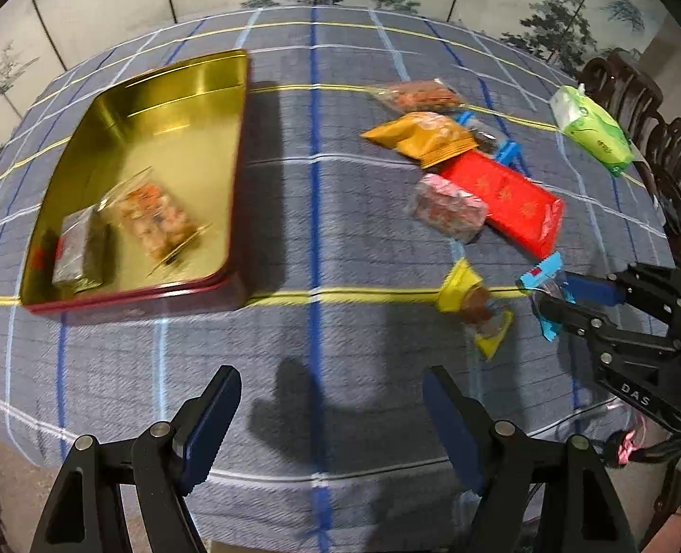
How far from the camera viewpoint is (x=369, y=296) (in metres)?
0.178

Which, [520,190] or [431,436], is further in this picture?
[520,190]

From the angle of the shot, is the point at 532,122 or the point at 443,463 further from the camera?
the point at 532,122

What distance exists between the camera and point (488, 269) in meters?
0.196

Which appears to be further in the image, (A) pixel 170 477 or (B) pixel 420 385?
(B) pixel 420 385

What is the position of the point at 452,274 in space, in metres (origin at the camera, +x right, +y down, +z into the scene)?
(0.071, -0.002, 0.175)

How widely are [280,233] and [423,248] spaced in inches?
3.86

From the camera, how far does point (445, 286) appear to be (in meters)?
0.171

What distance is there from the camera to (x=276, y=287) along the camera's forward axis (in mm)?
176

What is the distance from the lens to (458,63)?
0.314m

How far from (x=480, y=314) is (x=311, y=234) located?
119 millimetres

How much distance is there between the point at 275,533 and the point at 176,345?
0.434 feet

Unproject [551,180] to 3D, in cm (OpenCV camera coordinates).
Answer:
(22.7, -10.7, 24.2)

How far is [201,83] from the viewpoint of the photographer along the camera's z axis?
0.226 metres

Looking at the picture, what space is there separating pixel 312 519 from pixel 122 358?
0.159 m

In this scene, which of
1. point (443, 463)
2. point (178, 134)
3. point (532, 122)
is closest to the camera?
point (443, 463)

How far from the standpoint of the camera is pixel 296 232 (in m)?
0.190

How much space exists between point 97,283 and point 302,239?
0.158 meters

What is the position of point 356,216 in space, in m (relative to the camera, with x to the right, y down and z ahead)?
(0.011, -0.041, 0.197)

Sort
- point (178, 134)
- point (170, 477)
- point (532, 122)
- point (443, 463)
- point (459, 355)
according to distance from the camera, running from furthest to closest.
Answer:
point (532, 122)
point (178, 134)
point (459, 355)
point (443, 463)
point (170, 477)

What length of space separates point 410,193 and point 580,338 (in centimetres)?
19.3

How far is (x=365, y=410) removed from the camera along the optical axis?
0.502 ft

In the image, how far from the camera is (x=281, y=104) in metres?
0.238
